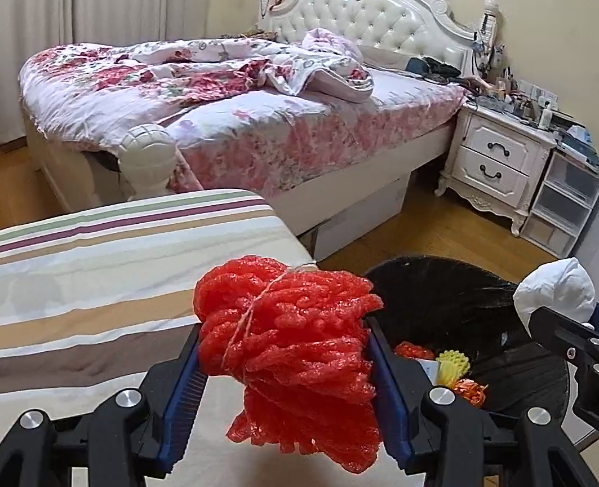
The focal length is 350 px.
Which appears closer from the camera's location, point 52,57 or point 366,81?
point 366,81

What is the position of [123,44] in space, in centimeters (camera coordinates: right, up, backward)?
(-141.5, 163.2, -221.3)

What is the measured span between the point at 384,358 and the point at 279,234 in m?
0.215

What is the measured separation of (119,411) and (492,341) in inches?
17.39

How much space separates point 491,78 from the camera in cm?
165.1

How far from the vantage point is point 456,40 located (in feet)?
5.508

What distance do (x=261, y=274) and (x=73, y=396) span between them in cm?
14.0

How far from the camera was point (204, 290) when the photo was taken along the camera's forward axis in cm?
10.8

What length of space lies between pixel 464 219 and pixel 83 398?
1.824 m

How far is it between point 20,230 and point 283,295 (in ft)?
1.019

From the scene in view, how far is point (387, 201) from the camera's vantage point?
1450 millimetres

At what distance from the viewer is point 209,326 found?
3.96 inches

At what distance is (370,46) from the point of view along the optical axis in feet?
6.186

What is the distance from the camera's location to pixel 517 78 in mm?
1580

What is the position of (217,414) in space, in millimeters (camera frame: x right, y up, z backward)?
(-42, -89, -160)

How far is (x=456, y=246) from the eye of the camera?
1.468 metres

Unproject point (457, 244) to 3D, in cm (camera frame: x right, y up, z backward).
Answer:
(72.7, -0.3, -147.7)

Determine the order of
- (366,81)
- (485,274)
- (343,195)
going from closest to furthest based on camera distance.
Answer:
(485,274) → (366,81) → (343,195)

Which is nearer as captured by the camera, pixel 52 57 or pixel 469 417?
pixel 469 417

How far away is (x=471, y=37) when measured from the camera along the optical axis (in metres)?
1.602

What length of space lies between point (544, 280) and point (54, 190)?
188.5cm

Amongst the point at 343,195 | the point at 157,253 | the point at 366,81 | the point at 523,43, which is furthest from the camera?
the point at 523,43

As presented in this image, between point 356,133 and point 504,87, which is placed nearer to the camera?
point 356,133
